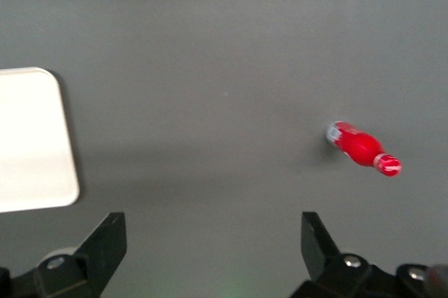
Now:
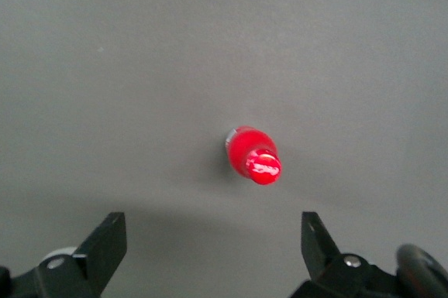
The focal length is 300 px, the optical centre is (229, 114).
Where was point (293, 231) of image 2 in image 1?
[383, 182]
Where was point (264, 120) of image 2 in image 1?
[351, 113]
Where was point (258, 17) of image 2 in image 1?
[335, 38]
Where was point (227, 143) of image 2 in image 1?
[332, 138]
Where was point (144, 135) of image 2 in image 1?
[269, 144]
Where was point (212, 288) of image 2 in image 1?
[334, 230]
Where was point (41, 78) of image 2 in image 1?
[189, 122]
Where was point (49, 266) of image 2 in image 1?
on the gripper
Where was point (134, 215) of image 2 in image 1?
[274, 197]
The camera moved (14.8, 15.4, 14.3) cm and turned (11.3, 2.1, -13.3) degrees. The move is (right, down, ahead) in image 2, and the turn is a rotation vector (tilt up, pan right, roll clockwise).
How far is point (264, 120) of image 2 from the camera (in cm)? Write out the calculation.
Same point in image 1: (351, 113)
Lens distortion: small
Corrected for the turn = (351, 113) rotated by (-11.3, -2.1, 13.3) degrees = (332, 200)
Shift in y = 200 - 120 = 80 px
Pixels from centre = 200 - 114 = 86 px
Depth = (focal length · move down - pixels from centre · move ahead) / shift = (300 · 15.4 - 86 · 14.3) / 80 = (4620 - 1229.8) / 80 = 3390.2 / 80 = 42.4 cm
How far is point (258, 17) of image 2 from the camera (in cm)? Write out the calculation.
Same point in image 1: (335, 38)
Lens distortion: small
Corrected for the turn = (335, 38) rotated by (-11.3, -2.1, 13.3) degrees = (328, 123)
Shift in y = 123 - 17 = 106 px
Pixels from centre = 123 - 114 = 9 px
Depth = (focal length · move down - pixels from centre · move ahead) / shift = (300 · 15.4 - 9 · 14.3) / 106 = (4620 - 128.7) / 106 = 4491.3 / 106 = 42.4 cm
